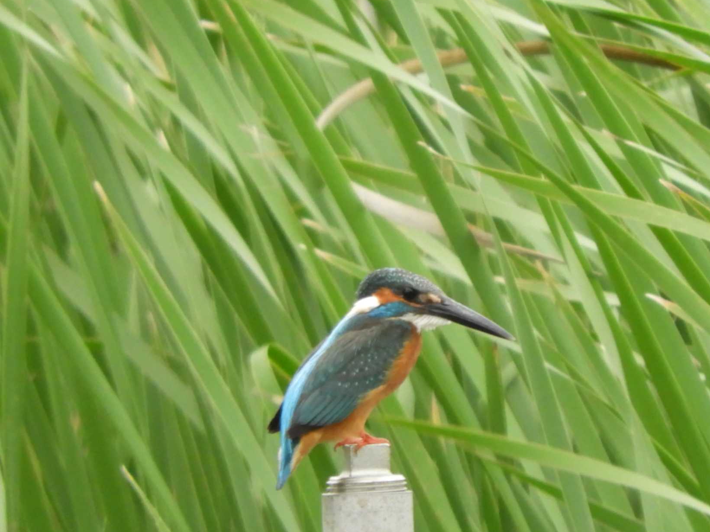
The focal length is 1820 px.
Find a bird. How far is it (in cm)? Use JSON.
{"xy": [363, 362], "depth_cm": 75.8}
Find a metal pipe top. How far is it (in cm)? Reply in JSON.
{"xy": [366, 471], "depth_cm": 73.1}
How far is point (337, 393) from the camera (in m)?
0.750
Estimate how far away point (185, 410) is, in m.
0.878
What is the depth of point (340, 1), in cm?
89.3
